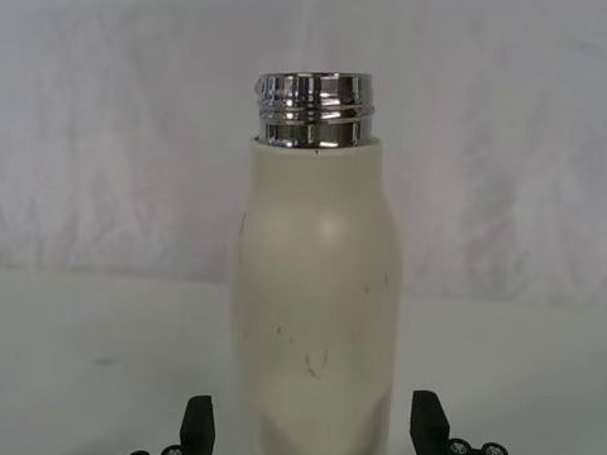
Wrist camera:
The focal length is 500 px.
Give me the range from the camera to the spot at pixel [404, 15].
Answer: About 49.9 cm
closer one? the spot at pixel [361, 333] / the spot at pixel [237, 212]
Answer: The spot at pixel [361, 333]
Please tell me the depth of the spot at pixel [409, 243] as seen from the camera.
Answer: About 56.7 cm
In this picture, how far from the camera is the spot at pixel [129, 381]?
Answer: About 37.6 cm
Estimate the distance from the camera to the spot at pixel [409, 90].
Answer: About 51.8 cm
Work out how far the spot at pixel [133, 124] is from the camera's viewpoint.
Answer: About 57.5 cm
